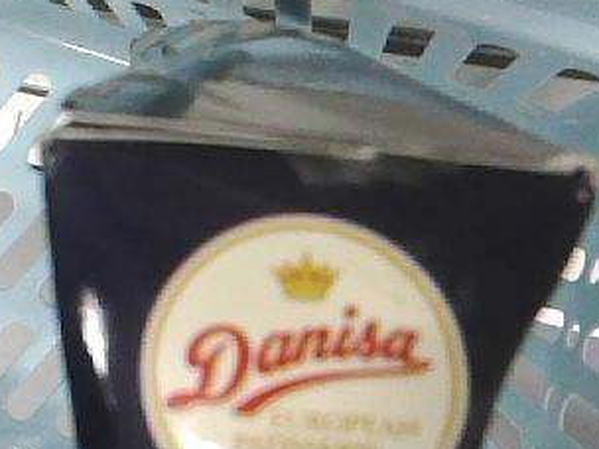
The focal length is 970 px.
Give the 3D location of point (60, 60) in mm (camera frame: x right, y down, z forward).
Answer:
(-75, -52, 303)

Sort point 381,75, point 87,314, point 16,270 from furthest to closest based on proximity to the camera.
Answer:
point 16,270
point 381,75
point 87,314

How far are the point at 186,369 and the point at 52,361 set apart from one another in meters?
0.254

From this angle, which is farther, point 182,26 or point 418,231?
point 182,26

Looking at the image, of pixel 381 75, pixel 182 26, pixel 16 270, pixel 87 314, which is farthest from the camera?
pixel 16 270

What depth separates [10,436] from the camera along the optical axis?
0.311m

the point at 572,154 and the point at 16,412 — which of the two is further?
the point at 16,412

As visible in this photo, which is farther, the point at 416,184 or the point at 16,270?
the point at 16,270

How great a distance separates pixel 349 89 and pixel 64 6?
198 mm

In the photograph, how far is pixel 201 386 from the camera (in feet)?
0.230

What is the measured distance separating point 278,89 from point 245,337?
0.117 feet

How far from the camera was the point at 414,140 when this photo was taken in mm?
79

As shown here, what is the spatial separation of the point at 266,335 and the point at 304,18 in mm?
132

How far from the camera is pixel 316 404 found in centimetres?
7.2

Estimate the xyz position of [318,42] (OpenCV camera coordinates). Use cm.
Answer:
(0.2, -2.4, 12.8)

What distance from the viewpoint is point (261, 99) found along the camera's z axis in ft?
0.298

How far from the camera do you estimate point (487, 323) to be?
0.075 meters

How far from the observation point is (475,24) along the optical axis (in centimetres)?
17.0

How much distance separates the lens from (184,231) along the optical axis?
0.073 meters

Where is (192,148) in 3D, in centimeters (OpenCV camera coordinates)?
(-0.8, -0.6, 7.3)

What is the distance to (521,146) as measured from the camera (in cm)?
8.0

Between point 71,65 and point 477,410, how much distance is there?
250 millimetres
